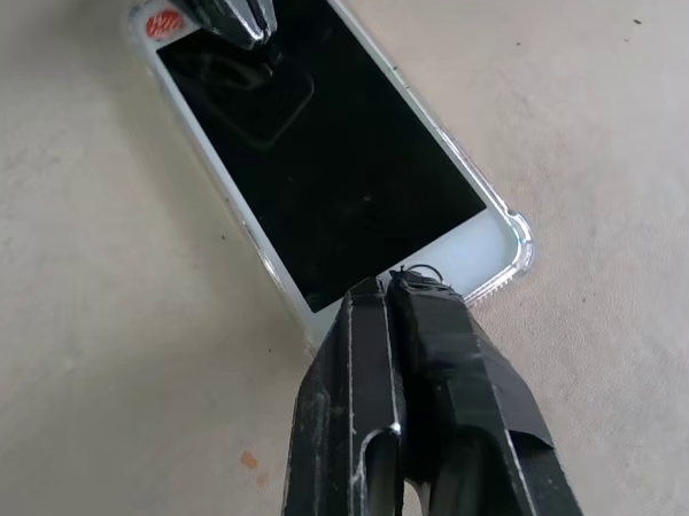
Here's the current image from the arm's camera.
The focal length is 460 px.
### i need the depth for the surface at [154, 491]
~9.5 centimetres

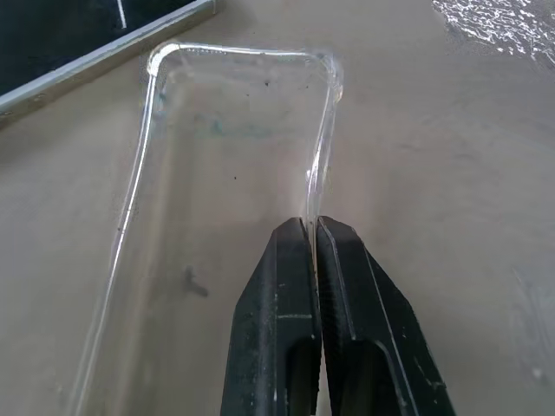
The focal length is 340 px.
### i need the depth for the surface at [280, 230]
~9.6 centimetres

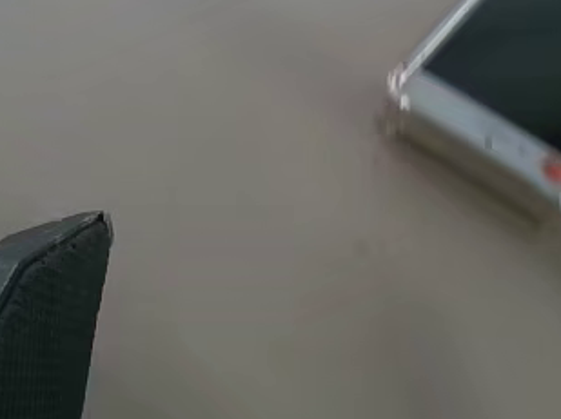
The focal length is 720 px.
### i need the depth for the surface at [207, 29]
~18.5 centimetres

